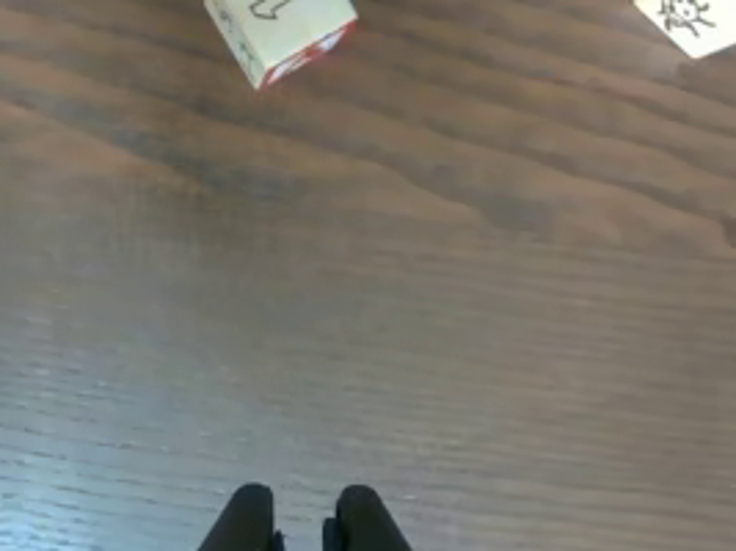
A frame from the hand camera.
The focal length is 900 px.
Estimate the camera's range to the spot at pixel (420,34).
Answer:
About 27.0 cm from the camera.
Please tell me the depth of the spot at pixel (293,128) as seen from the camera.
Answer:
It's about 26.2 cm away.
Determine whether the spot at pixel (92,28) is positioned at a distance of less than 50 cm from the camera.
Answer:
yes
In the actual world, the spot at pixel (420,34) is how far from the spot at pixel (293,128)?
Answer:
approx 4.9 cm
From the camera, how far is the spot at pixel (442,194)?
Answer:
Maybe 27.2 cm.
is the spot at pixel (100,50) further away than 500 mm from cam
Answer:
no
